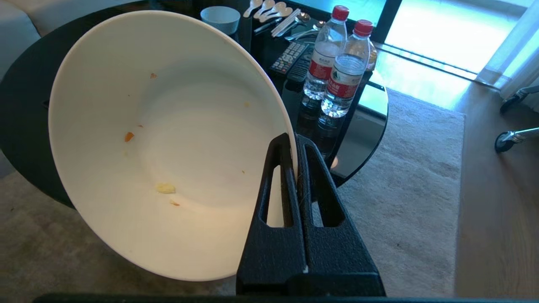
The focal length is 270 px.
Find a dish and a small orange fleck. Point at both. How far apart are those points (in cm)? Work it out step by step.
Dish: at (168, 139), depth ≈ 17.2 cm
Small orange fleck: at (129, 136), depth ≈ 16.5 cm
Difference in the image plane ≈ 2.1 cm
Depth difference = 17.2 - 16.5 = 0.7 cm
Distance = sqrt(difference in the image plane^2 + depth difference^2) = sqrt(2.1^2 + 0.7^2) = 2.2 cm
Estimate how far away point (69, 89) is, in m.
0.131
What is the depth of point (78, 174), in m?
0.141
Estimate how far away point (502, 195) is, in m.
1.092
